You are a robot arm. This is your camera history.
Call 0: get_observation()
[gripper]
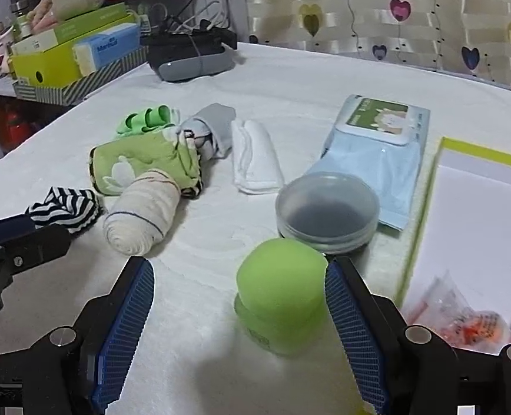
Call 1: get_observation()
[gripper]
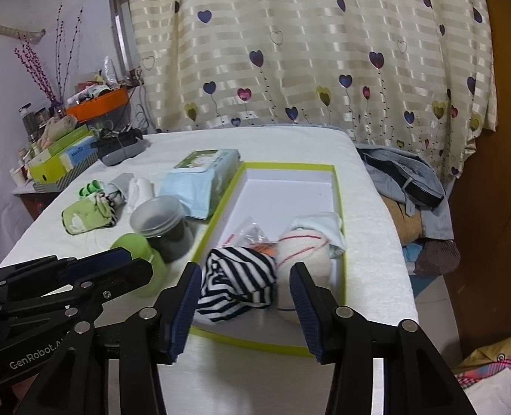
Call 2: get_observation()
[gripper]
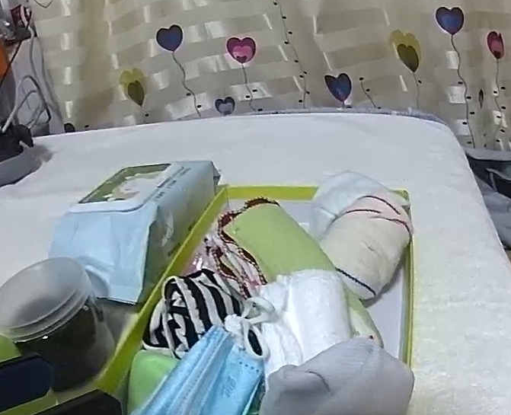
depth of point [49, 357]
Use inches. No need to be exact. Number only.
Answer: 10
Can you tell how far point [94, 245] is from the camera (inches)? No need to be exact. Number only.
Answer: 12
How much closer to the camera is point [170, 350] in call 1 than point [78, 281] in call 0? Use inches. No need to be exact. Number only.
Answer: 8
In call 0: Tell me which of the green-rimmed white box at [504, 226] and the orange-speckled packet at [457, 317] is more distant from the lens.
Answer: green-rimmed white box
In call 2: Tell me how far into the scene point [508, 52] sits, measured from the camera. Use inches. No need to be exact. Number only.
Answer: 28
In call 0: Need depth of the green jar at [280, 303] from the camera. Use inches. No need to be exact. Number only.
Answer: 7
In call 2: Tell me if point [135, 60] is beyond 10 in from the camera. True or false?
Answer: True.
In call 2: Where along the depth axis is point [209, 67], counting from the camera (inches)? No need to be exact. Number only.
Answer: 32
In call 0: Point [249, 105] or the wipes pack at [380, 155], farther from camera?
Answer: point [249, 105]
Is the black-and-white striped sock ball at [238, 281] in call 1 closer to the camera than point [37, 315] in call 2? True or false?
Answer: True.
